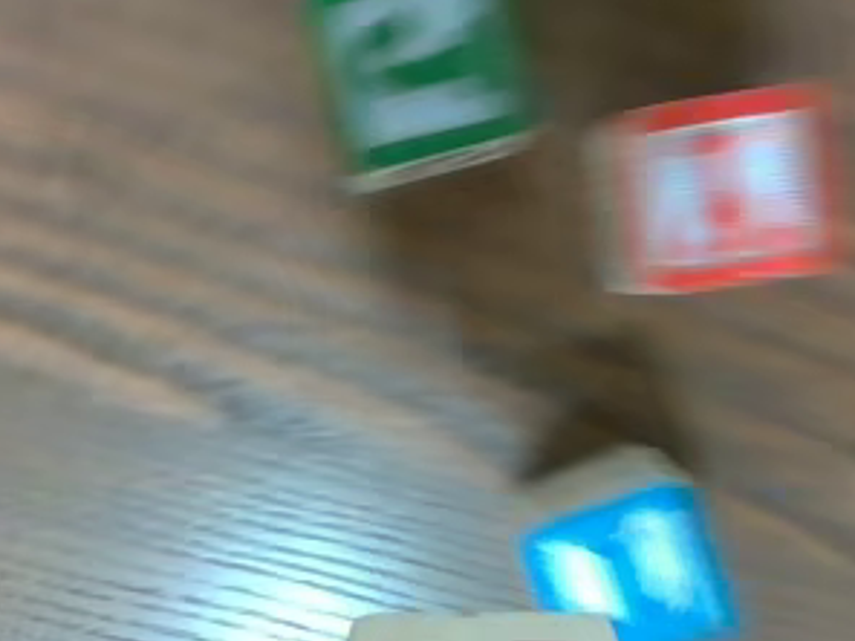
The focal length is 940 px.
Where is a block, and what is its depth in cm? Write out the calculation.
Location: (426, 88)
Opposite edges: (327, 89), (515, 42)
Apparent span = sqrt((515 - 327)^2 + (89 - 42)^2) = 194 px
True span ≈ 3.1 cm
Depth = focal length * true span / apparent span = 940 * 3.1 / 194 = 15.0 cm
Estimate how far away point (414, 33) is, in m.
0.15
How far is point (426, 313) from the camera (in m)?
0.19
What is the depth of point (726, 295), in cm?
18.7
